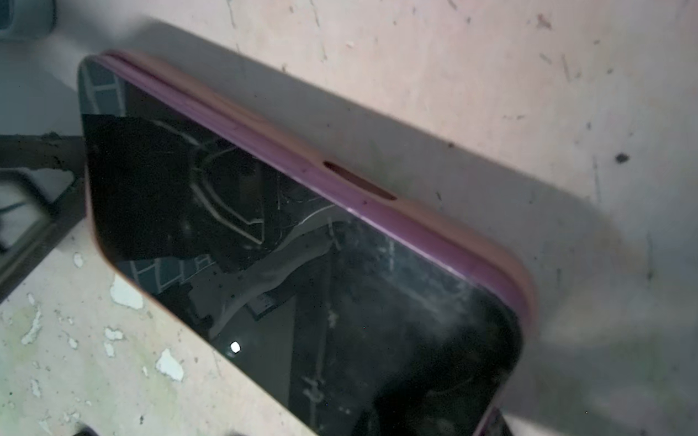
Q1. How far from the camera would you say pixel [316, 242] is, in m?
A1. Roughly 0.09m.

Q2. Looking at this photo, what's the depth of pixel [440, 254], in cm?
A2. Roughly 8cm.

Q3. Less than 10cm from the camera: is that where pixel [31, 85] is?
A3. No.

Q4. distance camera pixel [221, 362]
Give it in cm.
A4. Roughly 16cm.

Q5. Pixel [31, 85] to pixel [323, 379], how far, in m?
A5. Roughly 0.17m.

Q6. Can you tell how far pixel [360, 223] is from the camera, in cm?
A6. Roughly 9cm.

